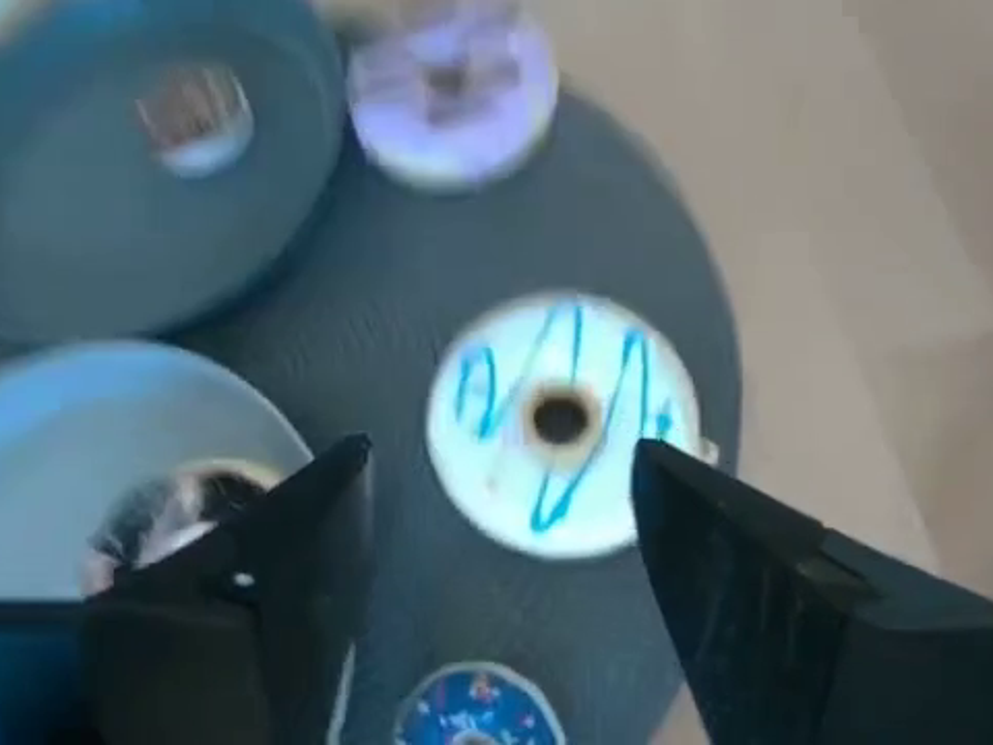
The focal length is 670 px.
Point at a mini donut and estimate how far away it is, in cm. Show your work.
Position in the image: (476, 706)
Edge pixels: (404, 703), (547, 703)
Size in the image = 547 - 404 = 143 px
Actual size ≈ 4.1 cm
Distance = focal length * actual size / size in the image = 670 * 4.1 / 143 = 19.2 cm
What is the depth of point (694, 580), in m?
0.087
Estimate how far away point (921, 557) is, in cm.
19.9
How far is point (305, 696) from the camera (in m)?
0.076
